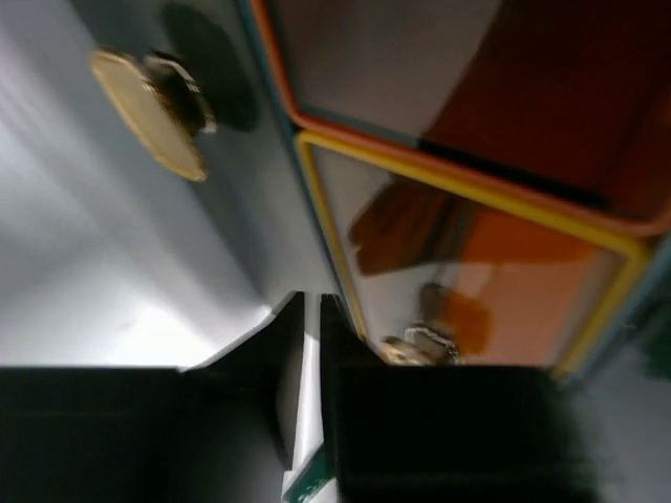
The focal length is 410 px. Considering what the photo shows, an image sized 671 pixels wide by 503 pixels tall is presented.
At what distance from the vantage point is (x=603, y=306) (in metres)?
0.07

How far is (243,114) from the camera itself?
10.6 centimetres

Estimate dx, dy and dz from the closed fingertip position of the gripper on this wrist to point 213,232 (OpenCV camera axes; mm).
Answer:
(-51, -28, 53)

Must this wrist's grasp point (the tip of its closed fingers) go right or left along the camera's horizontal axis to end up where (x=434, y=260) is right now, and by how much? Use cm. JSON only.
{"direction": "right", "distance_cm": 3.0}

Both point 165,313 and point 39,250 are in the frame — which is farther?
point 165,313

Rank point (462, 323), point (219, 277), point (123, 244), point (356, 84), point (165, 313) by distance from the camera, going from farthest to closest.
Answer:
point (219, 277), point (165, 313), point (123, 244), point (462, 323), point (356, 84)

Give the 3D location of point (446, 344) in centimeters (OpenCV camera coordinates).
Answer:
(3.5, 2.6, 12.1)

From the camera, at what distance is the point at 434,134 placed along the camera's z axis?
69mm

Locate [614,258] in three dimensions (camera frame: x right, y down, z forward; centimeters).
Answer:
(4.3, 0.0, 6.1)

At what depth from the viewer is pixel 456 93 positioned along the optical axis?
60 millimetres

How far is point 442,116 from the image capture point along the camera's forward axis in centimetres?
6.5

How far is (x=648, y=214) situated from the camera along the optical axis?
0.05 m

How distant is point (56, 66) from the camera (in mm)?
124

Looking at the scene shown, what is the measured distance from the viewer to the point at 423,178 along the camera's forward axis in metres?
0.08

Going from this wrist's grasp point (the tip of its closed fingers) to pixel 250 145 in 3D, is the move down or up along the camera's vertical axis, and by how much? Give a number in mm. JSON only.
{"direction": "up", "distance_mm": 48}

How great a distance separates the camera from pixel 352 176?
0.09m

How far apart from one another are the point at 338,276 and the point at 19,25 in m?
0.12

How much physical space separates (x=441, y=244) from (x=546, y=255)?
23mm

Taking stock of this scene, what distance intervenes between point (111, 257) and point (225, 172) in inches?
2.49

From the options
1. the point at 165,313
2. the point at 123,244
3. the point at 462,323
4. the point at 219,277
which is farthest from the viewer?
the point at 219,277

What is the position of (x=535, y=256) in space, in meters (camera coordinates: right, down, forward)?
(0.036, 0.000, 0.072)

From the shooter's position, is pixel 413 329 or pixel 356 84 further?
pixel 413 329

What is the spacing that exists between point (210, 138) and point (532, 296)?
10.2cm

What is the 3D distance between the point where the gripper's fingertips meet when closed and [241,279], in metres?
0.10

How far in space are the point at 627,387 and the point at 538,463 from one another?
6.9 cm

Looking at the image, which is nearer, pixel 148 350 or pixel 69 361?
pixel 69 361

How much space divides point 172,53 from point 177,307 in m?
0.13
